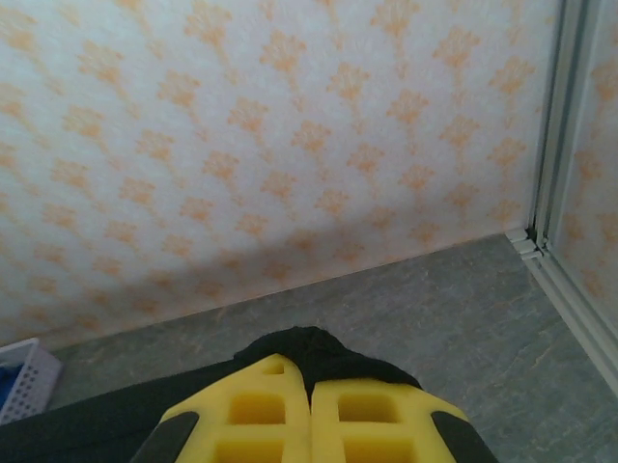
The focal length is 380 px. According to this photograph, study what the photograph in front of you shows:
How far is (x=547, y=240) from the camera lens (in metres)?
0.67

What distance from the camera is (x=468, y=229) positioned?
0.69 metres

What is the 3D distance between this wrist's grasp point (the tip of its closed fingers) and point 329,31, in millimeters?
457

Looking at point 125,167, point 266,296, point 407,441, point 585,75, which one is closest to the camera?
point 407,441

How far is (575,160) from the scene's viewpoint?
21.75 inches

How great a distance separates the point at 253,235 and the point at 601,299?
566mm

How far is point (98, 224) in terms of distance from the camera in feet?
2.05

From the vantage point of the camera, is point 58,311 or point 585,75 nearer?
point 585,75

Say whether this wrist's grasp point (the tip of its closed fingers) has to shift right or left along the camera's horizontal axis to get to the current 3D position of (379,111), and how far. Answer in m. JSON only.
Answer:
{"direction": "right", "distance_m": 0.092}

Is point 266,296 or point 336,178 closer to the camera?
point 336,178

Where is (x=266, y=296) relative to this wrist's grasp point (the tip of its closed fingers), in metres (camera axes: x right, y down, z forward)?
(-0.090, 0.098, 0.644)

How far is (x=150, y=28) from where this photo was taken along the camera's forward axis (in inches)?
17.29

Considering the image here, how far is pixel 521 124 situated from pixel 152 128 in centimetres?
53.8

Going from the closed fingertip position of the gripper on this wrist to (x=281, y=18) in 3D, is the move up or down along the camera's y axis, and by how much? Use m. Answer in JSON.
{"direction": "up", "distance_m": 0.283}

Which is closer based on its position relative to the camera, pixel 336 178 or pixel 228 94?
pixel 228 94

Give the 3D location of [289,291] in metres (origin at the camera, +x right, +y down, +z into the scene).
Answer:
(-0.046, 0.123, 0.729)

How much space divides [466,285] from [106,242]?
2.030 feet

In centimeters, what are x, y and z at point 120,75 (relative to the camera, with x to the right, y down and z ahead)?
(-24.3, -19.3, 47.2)

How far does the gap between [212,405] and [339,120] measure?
1.663 feet

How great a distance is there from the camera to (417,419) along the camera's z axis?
6.1 cm

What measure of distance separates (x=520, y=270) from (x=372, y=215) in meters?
0.26

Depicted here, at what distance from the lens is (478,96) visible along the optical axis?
20.71 inches

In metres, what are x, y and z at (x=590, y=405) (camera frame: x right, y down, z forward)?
(0.340, 0.218, 0.459)

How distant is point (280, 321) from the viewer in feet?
2.25

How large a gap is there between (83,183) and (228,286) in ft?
1.03

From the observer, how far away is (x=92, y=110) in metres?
0.50

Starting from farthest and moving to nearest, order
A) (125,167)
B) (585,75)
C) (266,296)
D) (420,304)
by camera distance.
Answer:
(266,296)
(420,304)
(125,167)
(585,75)
